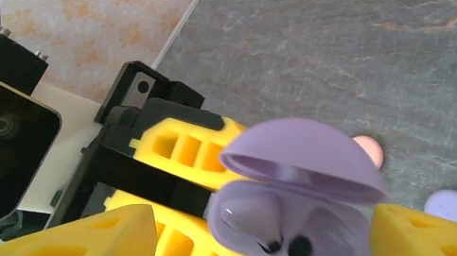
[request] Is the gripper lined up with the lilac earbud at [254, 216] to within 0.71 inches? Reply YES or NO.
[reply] YES
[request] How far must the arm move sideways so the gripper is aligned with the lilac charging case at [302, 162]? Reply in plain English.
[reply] 0.4 inches right, more or less.
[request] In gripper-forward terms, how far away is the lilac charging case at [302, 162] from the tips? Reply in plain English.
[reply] That'd be 0.3 inches.
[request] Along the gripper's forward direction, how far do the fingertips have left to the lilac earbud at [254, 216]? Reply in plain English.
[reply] That'd be 0.3 inches.
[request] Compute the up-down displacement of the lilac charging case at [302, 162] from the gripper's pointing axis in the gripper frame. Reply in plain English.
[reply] That's 0.4 inches up, gripper frame.
